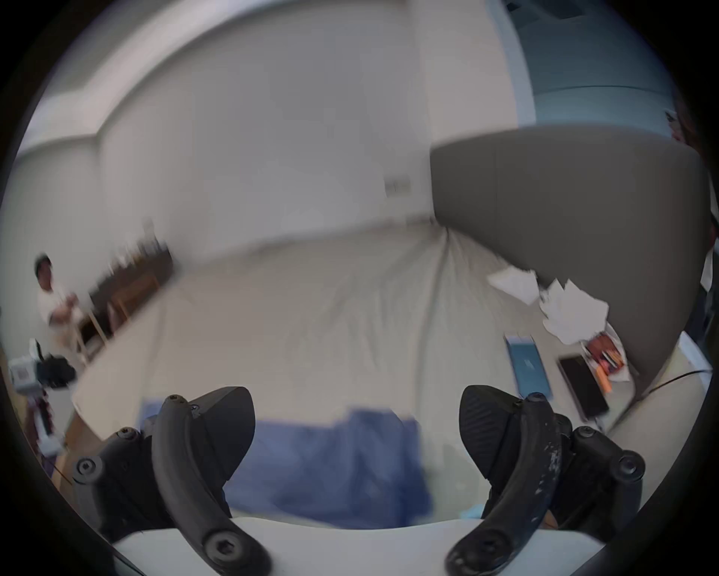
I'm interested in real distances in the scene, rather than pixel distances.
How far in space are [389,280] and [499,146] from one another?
651mm

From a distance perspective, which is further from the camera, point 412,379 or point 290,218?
point 290,218

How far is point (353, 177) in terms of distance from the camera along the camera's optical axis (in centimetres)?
129.0

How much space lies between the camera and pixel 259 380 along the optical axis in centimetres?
42.1

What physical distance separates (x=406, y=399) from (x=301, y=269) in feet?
2.465

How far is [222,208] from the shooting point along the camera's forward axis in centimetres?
129.3

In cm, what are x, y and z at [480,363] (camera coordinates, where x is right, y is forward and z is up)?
(24.6, 37.4, -15.3)

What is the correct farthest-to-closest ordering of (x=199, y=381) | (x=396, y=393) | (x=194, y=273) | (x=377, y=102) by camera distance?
1. (x=194, y=273)
2. (x=377, y=102)
3. (x=199, y=381)
4. (x=396, y=393)

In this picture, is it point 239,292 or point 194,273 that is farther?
point 194,273

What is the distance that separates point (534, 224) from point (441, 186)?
761mm

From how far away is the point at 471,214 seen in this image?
88.1 centimetres

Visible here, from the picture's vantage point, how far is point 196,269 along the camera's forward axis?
133.7 centimetres

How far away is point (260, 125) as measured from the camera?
3.434 feet

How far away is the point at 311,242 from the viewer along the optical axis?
1313 millimetres

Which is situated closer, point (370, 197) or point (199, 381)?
point (199, 381)

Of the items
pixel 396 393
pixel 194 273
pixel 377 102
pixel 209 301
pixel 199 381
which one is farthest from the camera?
pixel 194 273

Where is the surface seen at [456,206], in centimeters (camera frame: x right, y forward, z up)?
(51.8, 101.3, 44.3)

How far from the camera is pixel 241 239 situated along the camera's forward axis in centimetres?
142.1

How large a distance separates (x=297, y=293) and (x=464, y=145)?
98.3 centimetres

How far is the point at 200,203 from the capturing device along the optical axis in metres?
1.244

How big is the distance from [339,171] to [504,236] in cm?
107.3

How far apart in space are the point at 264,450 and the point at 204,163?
175.4 centimetres

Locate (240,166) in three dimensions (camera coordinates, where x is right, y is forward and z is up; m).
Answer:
(-0.831, 1.167, 0.849)
